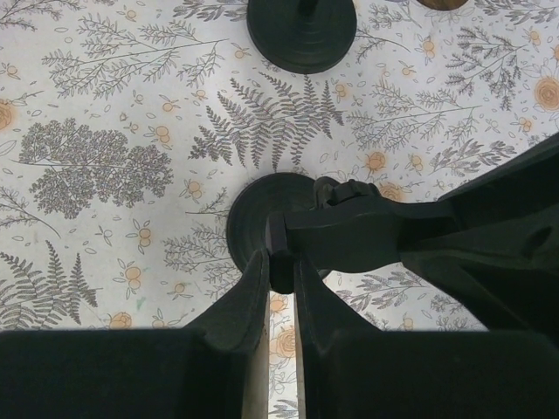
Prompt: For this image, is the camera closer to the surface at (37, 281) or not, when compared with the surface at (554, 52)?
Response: Yes.

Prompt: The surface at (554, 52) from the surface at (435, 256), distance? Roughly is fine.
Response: Approx. 45 centimeters.

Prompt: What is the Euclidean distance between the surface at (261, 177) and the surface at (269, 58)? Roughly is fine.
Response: Approx. 12 centimeters.

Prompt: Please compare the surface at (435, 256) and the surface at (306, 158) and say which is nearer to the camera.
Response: The surface at (435, 256).

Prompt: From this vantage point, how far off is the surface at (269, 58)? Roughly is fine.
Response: Approx. 37 centimeters.

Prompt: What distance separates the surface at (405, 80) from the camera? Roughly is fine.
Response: Approx. 40 centimeters.

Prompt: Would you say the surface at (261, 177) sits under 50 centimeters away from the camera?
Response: Yes.

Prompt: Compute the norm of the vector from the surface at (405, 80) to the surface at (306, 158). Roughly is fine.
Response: Approx. 14 centimeters.

